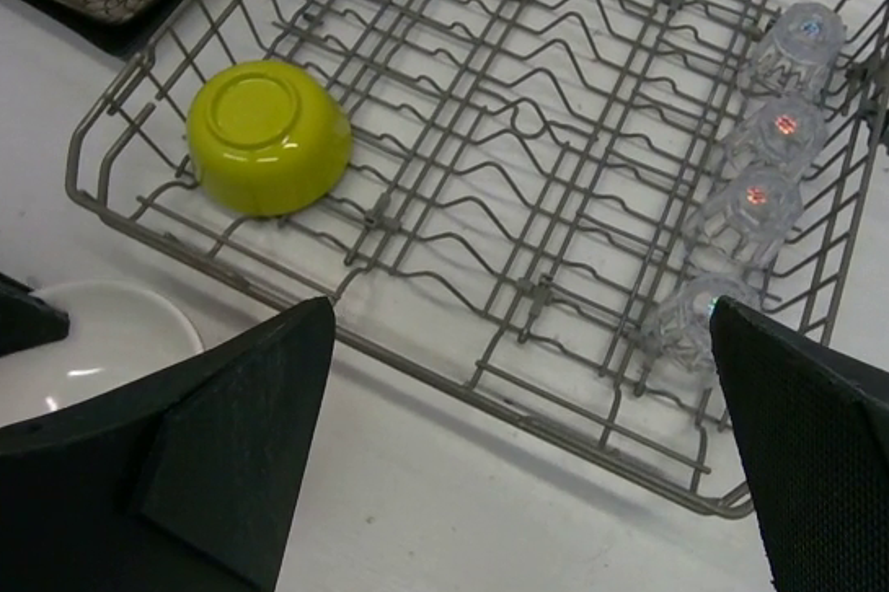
1. At a 15 centimeters opening, is the yellow-green bowl at <269, 137> narrow enough for the gripper fingers?
(1) Yes
(2) No
1
2. Is the rack at <527, 28> to the right of the yellow-green bowl at <269, 137> or to the left of it, in the image?
(1) left
(2) right
2
3. vertically in the picture, does the rack at <527, 28> go down or up to reach the yellow-green bowl at <269, 137>?
(1) down
(2) up
1
